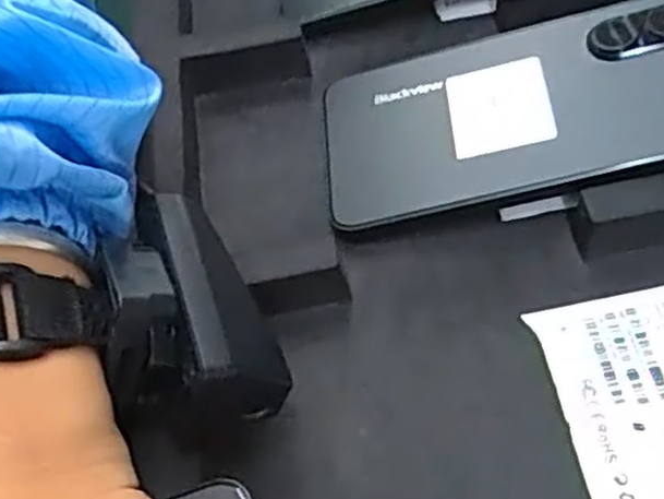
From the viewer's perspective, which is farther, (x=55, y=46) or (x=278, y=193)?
(x=278, y=193)

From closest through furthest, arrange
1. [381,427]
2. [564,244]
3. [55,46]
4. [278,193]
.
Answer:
[55,46] → [381,427] → [564,244] → [278,193]

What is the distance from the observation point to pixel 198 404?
9.23 inches

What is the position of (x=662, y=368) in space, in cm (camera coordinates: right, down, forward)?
(10.5, 3.8, 25.3)

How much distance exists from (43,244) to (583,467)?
0.168 m

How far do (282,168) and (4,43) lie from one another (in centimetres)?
12.7

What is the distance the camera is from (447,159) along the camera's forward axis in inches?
11.78

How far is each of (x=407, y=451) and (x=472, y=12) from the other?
202mm

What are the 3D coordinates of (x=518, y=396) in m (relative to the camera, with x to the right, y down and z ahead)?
(0.059, 0.047, 0.257)

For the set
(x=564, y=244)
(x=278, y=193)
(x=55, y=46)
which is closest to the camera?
(x=55, y=46)

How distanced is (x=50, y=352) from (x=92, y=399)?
0.051 ft

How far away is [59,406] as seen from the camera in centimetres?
20.1

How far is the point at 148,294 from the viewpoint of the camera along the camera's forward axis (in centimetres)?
22.1

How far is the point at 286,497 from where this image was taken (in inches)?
9.73

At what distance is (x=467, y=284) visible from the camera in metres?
0.284

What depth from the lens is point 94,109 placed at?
230mm

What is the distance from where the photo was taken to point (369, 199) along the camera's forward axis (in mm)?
293

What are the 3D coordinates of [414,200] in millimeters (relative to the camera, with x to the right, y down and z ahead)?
(29, -17, 289)

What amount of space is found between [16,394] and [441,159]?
16.5 centimetres

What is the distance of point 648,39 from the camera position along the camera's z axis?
11.69 inches

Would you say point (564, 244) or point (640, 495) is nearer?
point (640, 495)

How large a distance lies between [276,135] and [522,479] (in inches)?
6.79

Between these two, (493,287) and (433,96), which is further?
(433,96)
